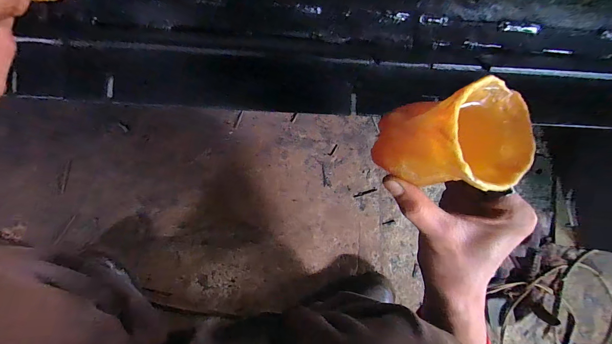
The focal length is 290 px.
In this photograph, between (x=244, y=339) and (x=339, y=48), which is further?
(x=244, y=339)

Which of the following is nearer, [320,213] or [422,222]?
[422,222]

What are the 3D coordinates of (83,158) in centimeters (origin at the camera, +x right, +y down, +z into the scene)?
(-41.7, -2.5, 54.5)

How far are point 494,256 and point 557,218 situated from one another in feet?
1.790

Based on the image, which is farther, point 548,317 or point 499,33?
point 548,317

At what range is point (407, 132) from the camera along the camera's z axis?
0.181m

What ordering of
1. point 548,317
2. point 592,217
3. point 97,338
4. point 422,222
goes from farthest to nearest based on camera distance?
point 548,317, point 592,217, point 97,338, point 422,222

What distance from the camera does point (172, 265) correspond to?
21.68 inches

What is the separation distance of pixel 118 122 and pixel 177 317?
38.3cm

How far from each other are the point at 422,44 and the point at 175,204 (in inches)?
19.39

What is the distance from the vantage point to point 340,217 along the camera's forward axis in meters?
0.578

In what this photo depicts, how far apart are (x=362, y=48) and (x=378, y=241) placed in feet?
1.276

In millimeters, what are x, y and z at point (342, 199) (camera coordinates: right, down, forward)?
(72, 56, 581)

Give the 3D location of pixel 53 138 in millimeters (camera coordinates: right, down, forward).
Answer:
(-459, -60, 529)

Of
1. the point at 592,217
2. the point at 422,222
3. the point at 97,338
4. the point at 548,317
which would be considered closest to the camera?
the point at 422,222

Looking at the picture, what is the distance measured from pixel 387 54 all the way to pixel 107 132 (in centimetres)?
51.4

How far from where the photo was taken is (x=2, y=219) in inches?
20.93

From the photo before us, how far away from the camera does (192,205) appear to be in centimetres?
56.3

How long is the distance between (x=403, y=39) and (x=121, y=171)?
0.534 meters

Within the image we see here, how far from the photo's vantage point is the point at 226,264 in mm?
564

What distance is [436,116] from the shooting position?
16.0cm

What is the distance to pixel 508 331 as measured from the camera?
601 millimetres

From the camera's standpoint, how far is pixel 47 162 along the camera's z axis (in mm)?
531
